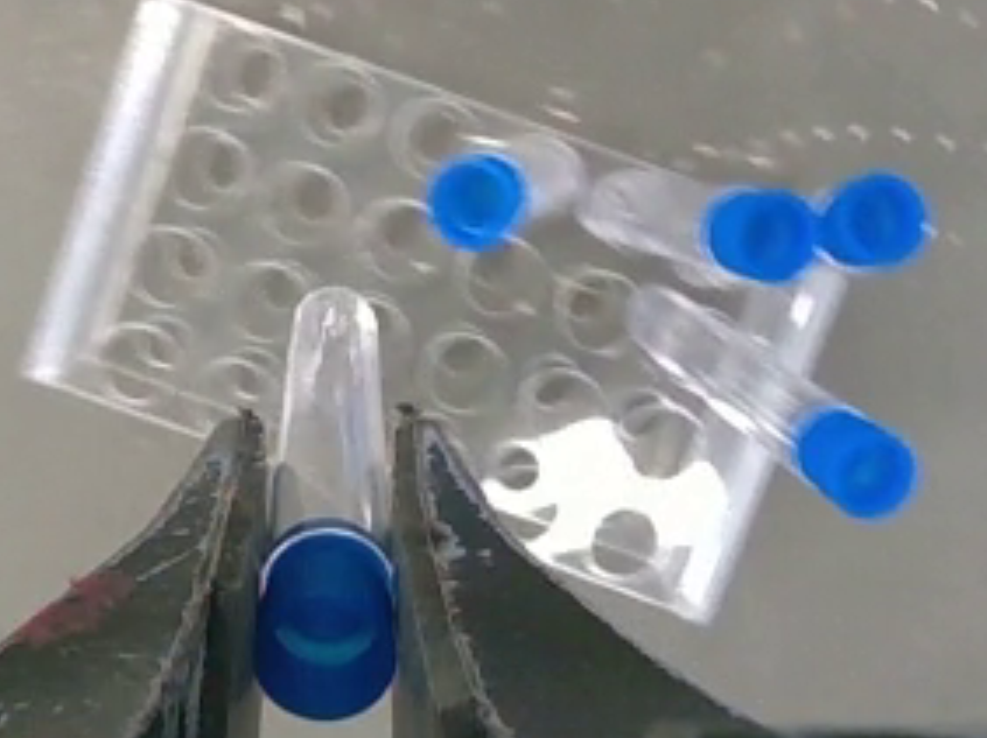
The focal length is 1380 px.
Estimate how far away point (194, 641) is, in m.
0.087
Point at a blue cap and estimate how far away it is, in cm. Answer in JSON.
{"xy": [327, 582], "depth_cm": 12.4}
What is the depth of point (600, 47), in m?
0.273
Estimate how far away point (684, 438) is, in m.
0.275
